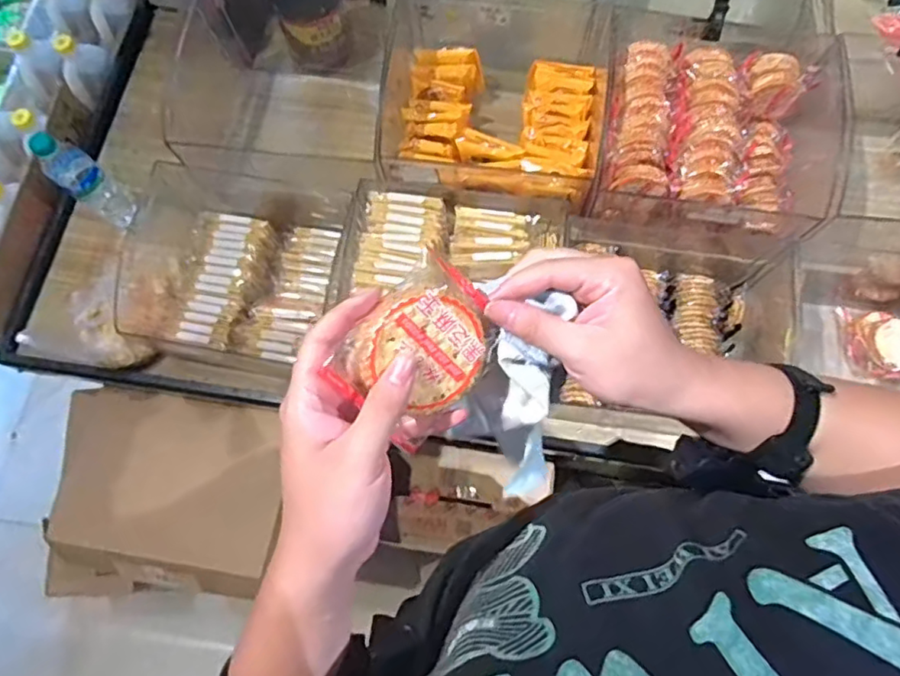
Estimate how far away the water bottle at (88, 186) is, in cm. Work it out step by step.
Edges: (27, 136), (134, 219)
True span ≈ 21.3 cm
Span in the image = √((134 - 27)² + (219 - 136)²) = 135 px
Focal length ≈ 590 px
Distance = focal length × true span / span in the image = 590 × 21.3 / 135 = 93.1 cm
